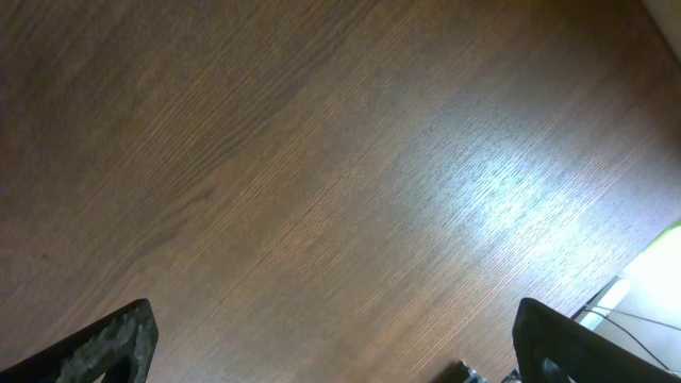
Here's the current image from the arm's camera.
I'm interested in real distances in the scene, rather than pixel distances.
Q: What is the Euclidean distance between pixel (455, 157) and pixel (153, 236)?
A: about 28.0 centimeters
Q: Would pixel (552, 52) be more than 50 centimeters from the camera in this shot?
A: no
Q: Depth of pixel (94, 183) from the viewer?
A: about 28.6 centimeters
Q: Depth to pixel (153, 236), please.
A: about 30.3 centimeters
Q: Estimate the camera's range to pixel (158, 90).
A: about 27.4 centimeters
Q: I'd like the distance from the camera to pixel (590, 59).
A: about 31.0 centimeters
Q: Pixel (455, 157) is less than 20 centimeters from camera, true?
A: no
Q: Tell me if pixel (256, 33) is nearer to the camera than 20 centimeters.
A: no
